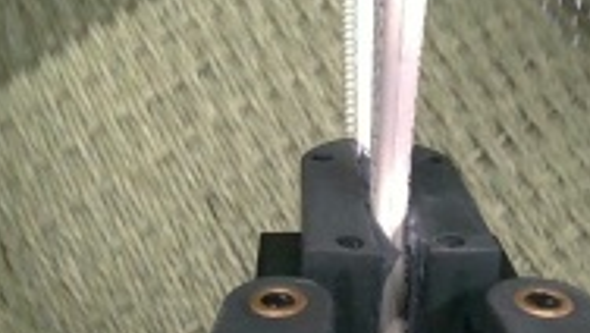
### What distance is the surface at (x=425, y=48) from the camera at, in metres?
It's roughly 0.292m from the lens.

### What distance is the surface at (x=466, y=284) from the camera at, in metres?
It's roughly 0.084m from the lens.

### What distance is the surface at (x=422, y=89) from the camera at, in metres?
It's roughly 0.283m from the lens.

